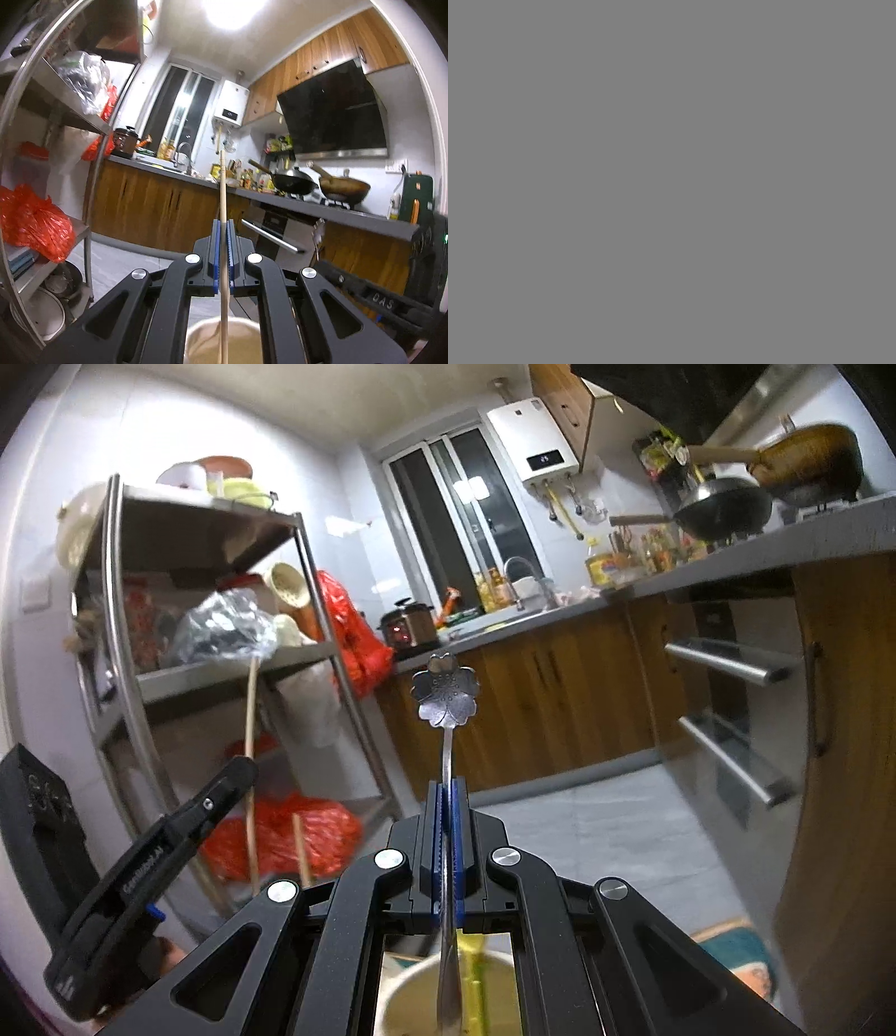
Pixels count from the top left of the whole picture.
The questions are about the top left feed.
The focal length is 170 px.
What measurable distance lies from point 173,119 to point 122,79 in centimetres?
88.3

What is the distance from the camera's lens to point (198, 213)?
146.7 cm

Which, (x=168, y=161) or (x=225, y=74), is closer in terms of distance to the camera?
(x=168, y=161)

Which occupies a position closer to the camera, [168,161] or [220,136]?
[168,161]

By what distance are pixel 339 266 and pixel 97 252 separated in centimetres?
152.6

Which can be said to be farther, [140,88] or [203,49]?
[203,49]

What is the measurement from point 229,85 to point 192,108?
0.558 m

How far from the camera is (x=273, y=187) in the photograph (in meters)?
1.591

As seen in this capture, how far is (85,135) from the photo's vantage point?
546mm

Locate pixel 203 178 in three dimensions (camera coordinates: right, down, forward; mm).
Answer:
(-169, -52, 1628)

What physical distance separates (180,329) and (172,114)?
2.243 metres

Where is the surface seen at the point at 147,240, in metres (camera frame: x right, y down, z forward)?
(-0.641, 0.486, 1.328)

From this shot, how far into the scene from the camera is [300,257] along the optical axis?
590mm

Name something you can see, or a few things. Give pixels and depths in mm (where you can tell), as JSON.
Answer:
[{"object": "beige cup", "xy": [204, 342]}, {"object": "thin wooden chopstick", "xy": [222, 191]}, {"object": "steel shelf rack", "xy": [84, 123]}, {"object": "grey counter", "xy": [322, 209], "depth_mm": 536}]

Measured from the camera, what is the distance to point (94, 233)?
1.156 m

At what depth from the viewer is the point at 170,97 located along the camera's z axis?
1.961 meters

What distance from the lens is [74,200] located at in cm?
94.5

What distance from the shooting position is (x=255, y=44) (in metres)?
1.478
